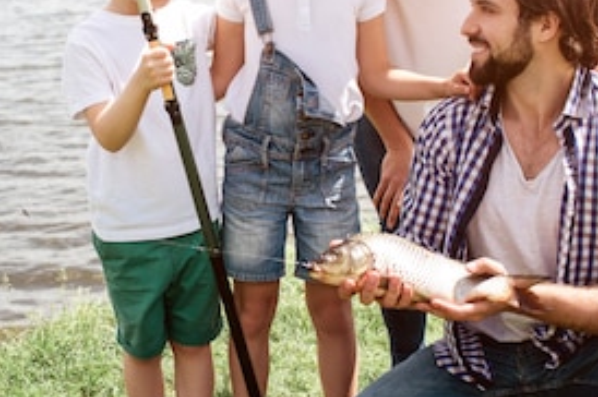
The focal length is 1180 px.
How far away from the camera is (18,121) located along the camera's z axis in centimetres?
1446

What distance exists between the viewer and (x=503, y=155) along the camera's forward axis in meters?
3.53

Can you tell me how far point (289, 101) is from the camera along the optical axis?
3782 mm

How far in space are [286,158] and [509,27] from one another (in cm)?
85

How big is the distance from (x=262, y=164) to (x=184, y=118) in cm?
34

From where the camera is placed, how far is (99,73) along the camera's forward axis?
3.83 m

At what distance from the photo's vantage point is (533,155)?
3502mm

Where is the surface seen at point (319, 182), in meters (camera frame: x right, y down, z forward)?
(0.07, -0.05, 3.89)

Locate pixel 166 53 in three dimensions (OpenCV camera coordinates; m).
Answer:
(-0.39, -0.43, 3.47)

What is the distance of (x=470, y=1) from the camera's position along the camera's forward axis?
3752 mm

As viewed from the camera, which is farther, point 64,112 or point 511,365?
point 64,112

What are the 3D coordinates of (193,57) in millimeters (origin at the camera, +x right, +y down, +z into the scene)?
(-349, -464, 3884)

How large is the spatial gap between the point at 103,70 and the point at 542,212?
4.82ft

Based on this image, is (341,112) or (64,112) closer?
(341,112)

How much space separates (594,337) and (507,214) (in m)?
0.43

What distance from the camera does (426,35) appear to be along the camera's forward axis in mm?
4138

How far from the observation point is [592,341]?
342 centimetres

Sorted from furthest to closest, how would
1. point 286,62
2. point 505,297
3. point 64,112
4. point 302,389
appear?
point 64,112, point 302,389, point 286,62, point 505,297

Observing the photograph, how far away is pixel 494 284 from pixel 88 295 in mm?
4595

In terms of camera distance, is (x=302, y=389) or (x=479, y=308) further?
(x=302, y=389)

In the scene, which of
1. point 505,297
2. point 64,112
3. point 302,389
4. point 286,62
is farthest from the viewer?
point 64,112

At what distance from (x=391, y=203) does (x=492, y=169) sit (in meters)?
0.69

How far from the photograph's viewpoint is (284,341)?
5.59 m
